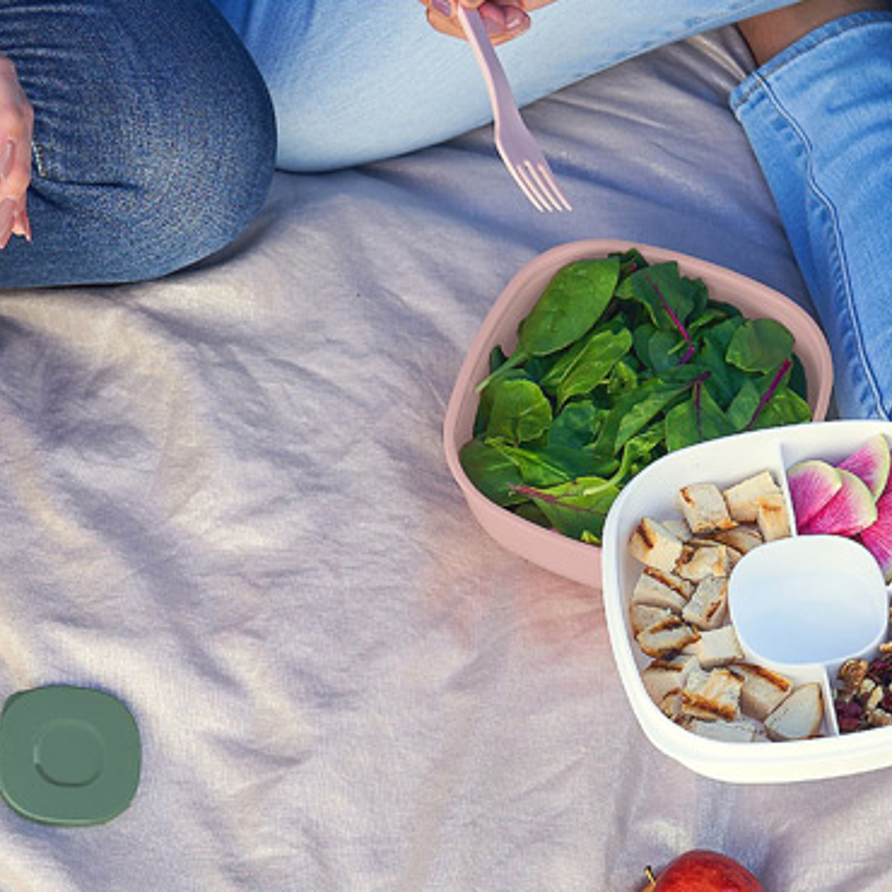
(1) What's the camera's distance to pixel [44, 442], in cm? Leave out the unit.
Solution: 122.5
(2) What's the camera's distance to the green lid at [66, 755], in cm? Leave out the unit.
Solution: 113.2
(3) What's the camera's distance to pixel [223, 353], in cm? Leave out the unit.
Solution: 125.7
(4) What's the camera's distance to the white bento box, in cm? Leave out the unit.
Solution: 99.4
